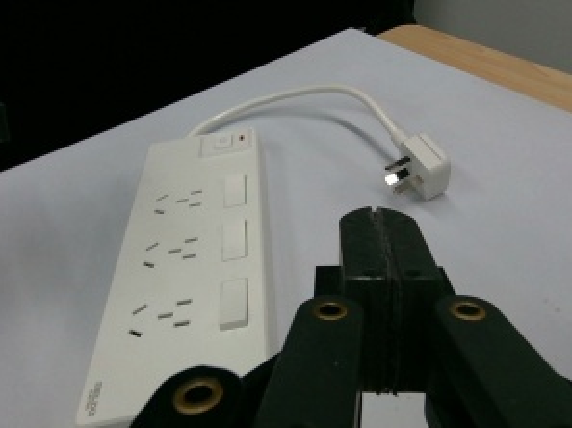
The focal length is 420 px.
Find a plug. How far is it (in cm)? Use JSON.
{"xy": [418, 170], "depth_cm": 27.2}
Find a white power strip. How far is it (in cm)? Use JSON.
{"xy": [189, 303], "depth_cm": 21.5}
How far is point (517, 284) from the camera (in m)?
0.230
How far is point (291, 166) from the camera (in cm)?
32.8
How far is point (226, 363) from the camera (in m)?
0.190
